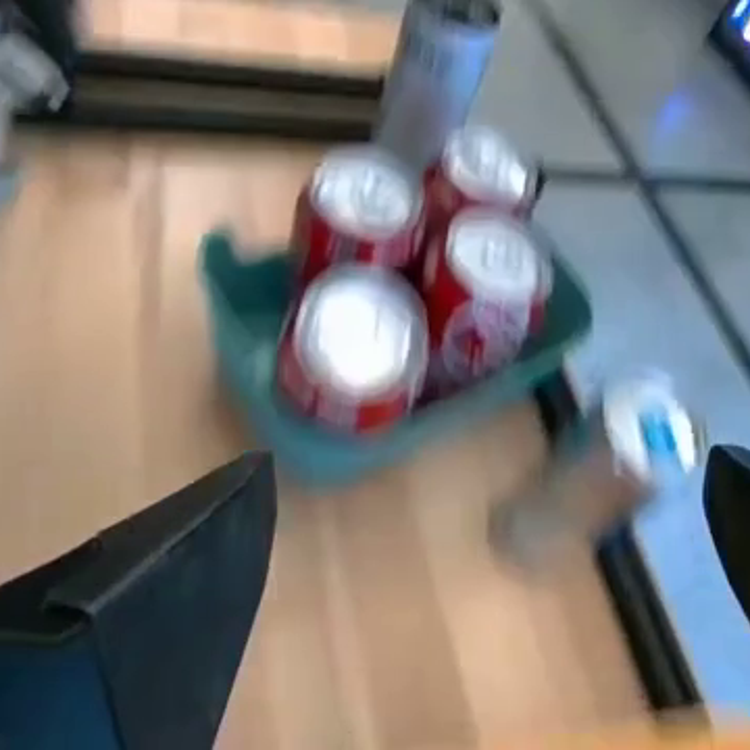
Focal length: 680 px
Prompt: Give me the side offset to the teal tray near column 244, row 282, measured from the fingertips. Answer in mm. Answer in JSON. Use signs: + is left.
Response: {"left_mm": 110}

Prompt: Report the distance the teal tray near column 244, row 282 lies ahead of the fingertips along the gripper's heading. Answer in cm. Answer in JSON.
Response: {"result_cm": 26.7}

